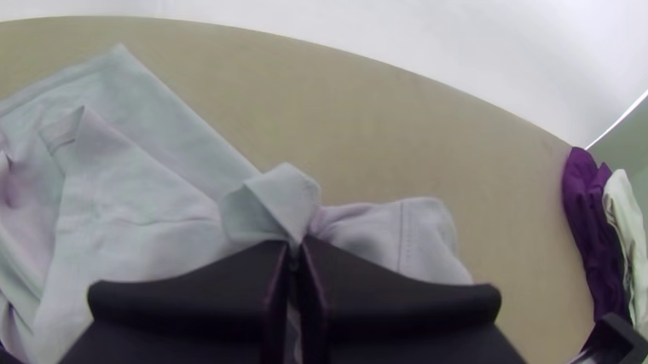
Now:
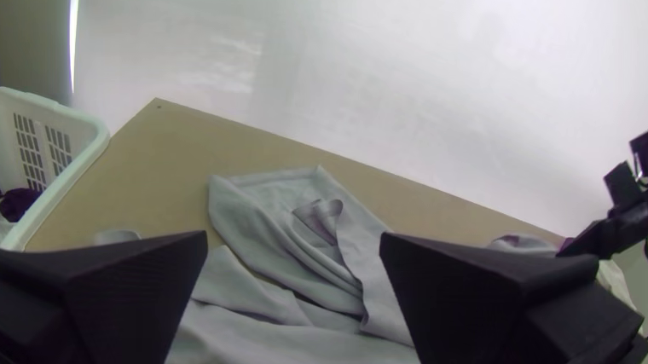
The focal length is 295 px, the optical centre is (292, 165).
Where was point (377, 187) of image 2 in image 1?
[230, 61]
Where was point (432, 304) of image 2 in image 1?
on the gripper
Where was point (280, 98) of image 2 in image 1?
out of view
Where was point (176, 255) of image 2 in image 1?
on the gripper
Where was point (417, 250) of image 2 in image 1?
on the gripper
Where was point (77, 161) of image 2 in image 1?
out of view
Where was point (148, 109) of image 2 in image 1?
out of view
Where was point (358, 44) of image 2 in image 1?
out of view
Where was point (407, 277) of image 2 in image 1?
on the gripper
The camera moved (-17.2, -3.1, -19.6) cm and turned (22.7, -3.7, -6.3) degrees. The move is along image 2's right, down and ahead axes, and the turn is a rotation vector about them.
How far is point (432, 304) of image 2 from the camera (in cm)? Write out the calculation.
Same point in image 1: it moves with the camera, so can't triangulate
Depth by eye: about 6.8 cm
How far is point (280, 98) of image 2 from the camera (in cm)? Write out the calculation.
Same point in image 1: out of view, so can't triangulate
Depth by eye: about 58.9 cm
